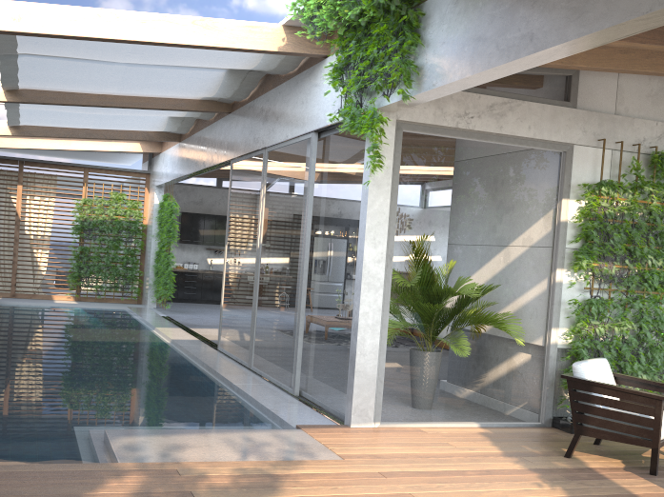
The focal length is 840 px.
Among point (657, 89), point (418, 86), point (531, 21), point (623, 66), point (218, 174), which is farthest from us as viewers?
point (218, 174)

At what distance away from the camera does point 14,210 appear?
745 inches

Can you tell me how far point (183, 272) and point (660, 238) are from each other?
14.9 meters

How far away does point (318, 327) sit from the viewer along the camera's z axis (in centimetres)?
839

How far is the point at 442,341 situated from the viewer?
24.6 ft

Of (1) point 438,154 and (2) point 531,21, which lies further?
(1) point 438,154

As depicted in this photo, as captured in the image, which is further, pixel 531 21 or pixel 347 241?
pixel 347 241

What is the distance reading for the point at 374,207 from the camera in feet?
23.6

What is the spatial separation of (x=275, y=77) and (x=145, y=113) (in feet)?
12.1

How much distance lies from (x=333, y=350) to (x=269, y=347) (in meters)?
1.90

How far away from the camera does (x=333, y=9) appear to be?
700 cm

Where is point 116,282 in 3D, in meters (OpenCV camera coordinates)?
(-4.98, 0.78, 19.51)

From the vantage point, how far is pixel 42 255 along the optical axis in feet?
64.5

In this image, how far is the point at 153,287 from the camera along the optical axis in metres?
18.3

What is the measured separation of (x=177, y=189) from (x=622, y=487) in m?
17.4

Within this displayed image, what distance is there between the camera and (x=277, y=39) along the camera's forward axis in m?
8.22

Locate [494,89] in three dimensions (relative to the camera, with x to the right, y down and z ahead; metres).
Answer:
(1.46, -1.42, 7.64)

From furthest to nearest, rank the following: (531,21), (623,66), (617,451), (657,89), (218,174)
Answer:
1. (218,174)
2. (657,89)
3. (623,66)
4. (617,451)
5. (531,21)

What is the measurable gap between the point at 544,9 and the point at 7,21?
4.78 m

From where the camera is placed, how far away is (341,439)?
262 inches

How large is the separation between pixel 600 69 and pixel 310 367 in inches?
155

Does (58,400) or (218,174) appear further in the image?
(218,174)

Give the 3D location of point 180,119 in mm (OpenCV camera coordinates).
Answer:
(-2640, -2246, 14802)
